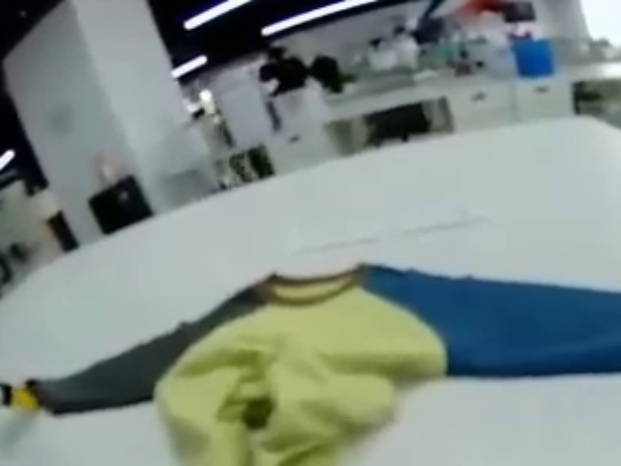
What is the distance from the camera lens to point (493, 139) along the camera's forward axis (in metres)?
0.911

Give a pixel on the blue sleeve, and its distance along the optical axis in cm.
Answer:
[574, 328], 28.2 cm

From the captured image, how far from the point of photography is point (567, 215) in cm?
46.8

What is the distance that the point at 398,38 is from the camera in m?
5.534

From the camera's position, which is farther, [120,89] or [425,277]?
[120,89]

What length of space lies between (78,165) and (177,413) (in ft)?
10.191

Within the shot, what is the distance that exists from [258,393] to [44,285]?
4.193ft

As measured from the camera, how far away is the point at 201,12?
461.3 centimetres

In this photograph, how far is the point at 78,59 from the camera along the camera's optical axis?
243.0 centimetres

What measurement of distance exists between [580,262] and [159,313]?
23.33 inches

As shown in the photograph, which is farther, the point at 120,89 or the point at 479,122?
the point at 120,89

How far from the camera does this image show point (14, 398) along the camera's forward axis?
41.1 centimetres

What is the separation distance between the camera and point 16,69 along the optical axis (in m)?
2.522

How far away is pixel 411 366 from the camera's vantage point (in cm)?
29.9

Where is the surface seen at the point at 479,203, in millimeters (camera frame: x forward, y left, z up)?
(581, -262, 53)

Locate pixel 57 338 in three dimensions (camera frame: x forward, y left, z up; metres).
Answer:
(0.672, 0.518, -0.193)

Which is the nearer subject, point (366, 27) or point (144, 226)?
point (144, 226)

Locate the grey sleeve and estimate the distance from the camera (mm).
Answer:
(110, 370), 479 mm

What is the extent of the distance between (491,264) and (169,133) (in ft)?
10.286
